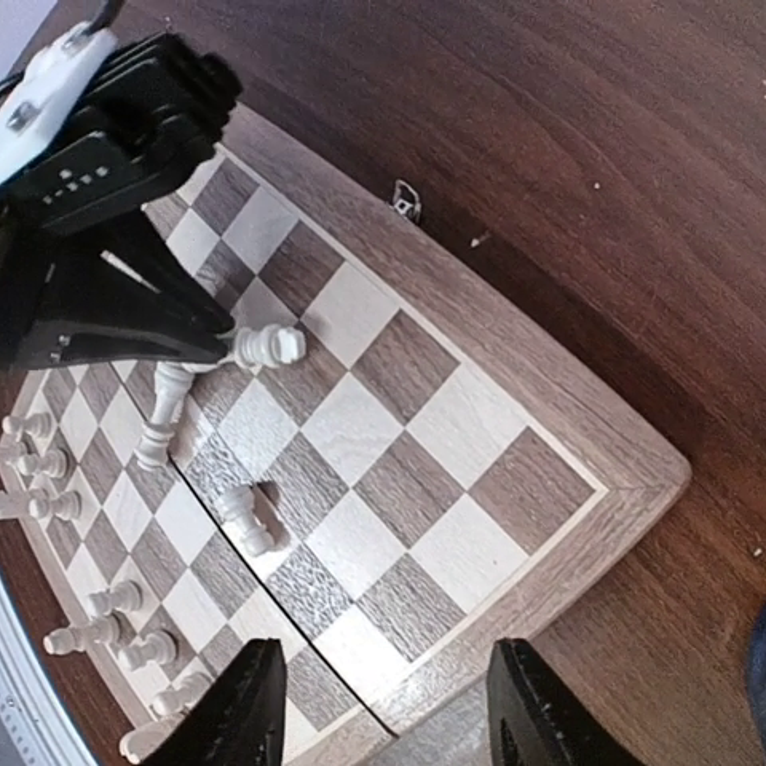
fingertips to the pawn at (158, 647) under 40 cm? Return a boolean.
true
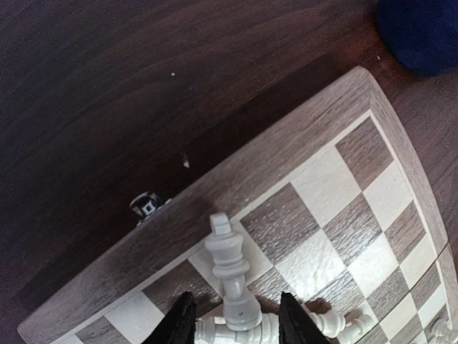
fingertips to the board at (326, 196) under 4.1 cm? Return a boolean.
false
